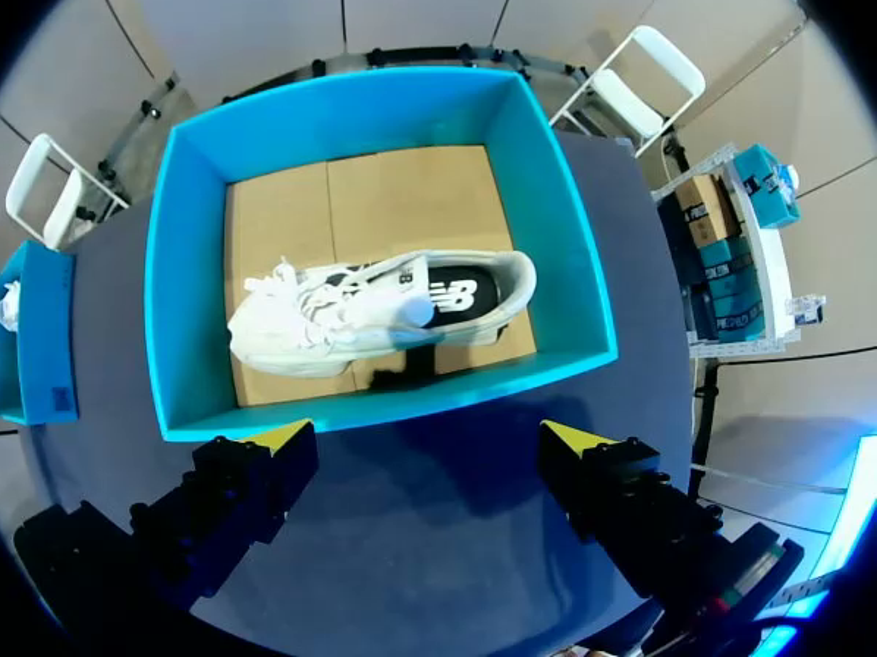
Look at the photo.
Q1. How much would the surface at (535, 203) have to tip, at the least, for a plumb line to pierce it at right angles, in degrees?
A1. 89

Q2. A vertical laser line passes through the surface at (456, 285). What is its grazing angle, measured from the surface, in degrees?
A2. 83

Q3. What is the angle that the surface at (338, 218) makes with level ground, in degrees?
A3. 2

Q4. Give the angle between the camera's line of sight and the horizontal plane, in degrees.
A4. 80

